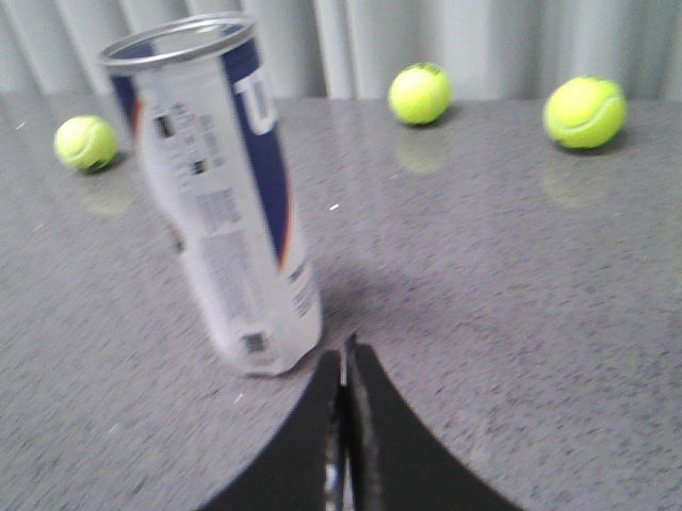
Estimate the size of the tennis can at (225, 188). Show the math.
True span ≈ 21.5 cm
Endpoints: (172, 23), (285, 370)
Span in the image = √((285 − 172)² + (370 − 23)²) = 365 px
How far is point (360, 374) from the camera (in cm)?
9.8
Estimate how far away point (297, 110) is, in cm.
72.8
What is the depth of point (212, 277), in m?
0.29
